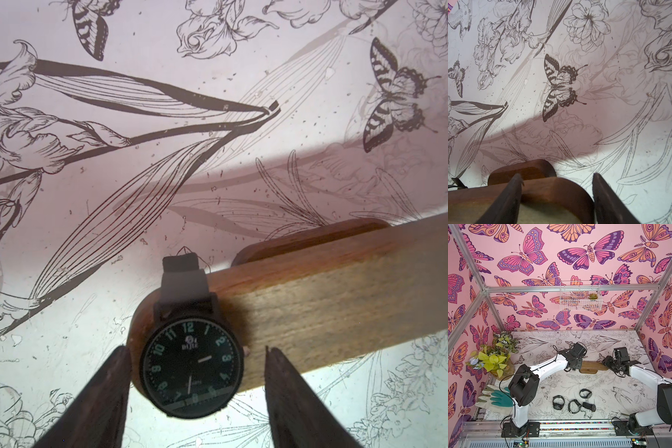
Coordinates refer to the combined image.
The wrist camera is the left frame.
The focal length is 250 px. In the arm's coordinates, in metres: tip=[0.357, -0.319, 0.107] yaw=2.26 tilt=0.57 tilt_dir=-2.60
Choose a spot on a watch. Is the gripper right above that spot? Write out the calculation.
Watch: at (191, 363)
Spot straight below the gripper: (199, 361)
Gap right in the picture ≈ -0.004 m
Gap up in the picture ≈ 0.002 m
Picture right, in the arm's axes = (cos(yaw), sin(yaw)) = (cos(2.26), sin(2.26)) = (-0.636, 0.772)
Picture up, in the arm's axes = (-sin(yaw), cos(yaw)) = (-0.772, -0.636)
Move = gap right × picture right + gap up × picture up = -0.004 × (-0.636, 0.772) + 0.002 × (-0.772, -0.636) = (0.001, -0.004) m
Goal = tip + move = (0.357, -0.319) + (0.001, -0.004) = (0.358, -0.323) m
Distance to move = √(0.001² + (-0.004)²) = 0.004 m
Lined up (within 0.02 m)? 0.004 < 0.02, so yes
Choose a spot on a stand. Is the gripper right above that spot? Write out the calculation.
Stand: at (357, 294)
Spot straight below the gripper: (199, 361)
Gap right in the picture ≈ 0.070 m
Gap up in the picture ≈ 0.021 m
Picture right, in the arm's axes = (cos(yaw), sin(yaw)) = (cos(2.26), sin(2.26)) = (-0.636, 0.772)
Picture up, in the arm's axes = (-sin(yaw), cos(yaw)) = (-0.772, -0.636)
Move = gap right × picture right + gap up × picture up = 0.070 × (-0.636, 0.772) + 0.021 × (-0.772, -0.636) = (-0.061, 0.041) m
Goal = tip + move = (0.357, -0.319) + (-0.061, 0.041) = (0.296, -0.278) m
Distance to move = √((-0.061)² + 0.041²) = 0.073 m
Lined up (within 0.02 m)? 0.073 ≥ 0.02, so no
